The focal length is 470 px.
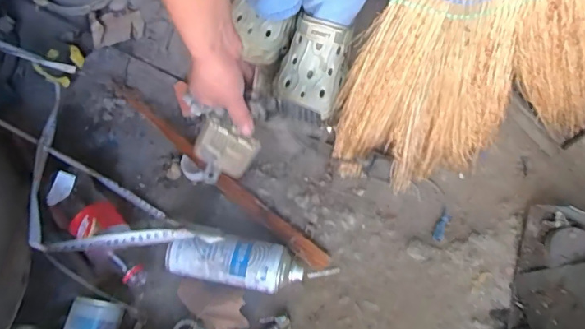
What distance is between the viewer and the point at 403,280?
676 millimetres

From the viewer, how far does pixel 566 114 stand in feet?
2.381

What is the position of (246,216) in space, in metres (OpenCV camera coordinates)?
(-0.068, 0.078, 0.712)

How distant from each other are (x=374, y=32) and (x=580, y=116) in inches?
15.03

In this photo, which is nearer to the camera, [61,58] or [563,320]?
[563,320]

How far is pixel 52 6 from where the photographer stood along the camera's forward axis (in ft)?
2.739

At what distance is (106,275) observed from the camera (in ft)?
2.286

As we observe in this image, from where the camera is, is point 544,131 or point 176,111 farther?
point 176,111

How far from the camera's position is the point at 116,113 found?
0.811m

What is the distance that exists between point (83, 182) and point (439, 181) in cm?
54.4

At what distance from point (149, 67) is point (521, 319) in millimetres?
704

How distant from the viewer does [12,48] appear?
0.779 m

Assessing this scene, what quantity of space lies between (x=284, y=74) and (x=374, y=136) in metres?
0.167

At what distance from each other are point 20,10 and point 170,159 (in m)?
0.388

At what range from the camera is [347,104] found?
687mm

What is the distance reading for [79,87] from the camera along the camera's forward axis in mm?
812

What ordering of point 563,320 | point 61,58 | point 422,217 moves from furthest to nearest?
point 61,58 → point 422,217 → point 563,320

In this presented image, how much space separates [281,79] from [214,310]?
13.53 inches

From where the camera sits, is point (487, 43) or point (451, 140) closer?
point (487, 43)

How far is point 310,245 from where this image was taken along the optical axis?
683mm

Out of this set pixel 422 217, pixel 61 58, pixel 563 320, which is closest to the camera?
pixel 563 320

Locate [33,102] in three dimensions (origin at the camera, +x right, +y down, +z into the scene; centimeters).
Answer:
(-42.6, -10.3, 81.0)

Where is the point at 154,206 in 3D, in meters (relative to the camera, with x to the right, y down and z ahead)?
(-0.207, 0.063, 0.734)
